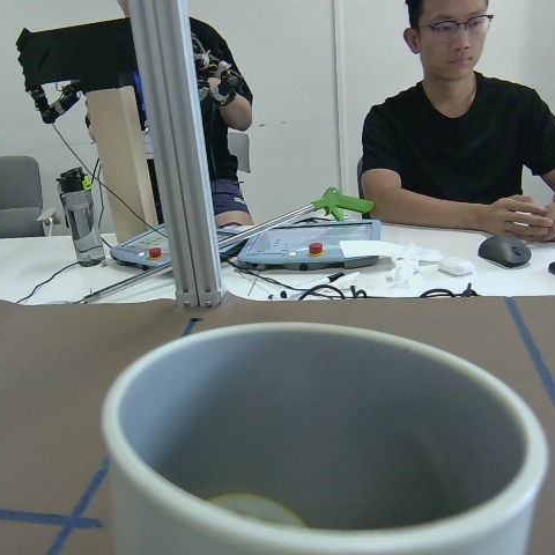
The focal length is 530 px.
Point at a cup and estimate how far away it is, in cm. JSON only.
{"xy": [290, 438], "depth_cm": 16.1}
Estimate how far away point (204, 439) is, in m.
0.156
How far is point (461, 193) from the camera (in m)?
1.353
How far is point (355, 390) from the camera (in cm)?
15.2
